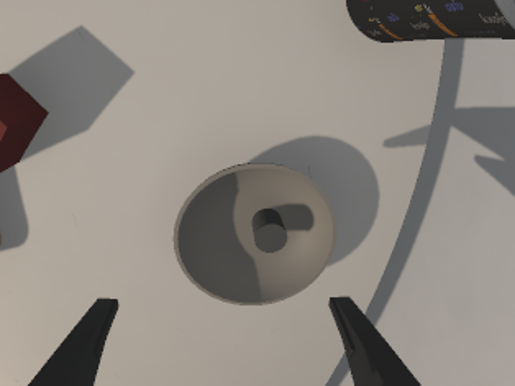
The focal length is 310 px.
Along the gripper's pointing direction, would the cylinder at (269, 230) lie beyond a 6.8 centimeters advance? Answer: Yep.
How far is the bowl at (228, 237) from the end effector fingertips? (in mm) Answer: ~117 millimeters.
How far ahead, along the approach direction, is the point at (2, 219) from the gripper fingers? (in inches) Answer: ~4.6 inches.
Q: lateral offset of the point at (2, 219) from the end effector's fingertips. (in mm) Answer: 206 millimeters to the left.
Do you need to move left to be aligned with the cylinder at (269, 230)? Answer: Nope.
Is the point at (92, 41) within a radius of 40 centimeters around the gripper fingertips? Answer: Yep.
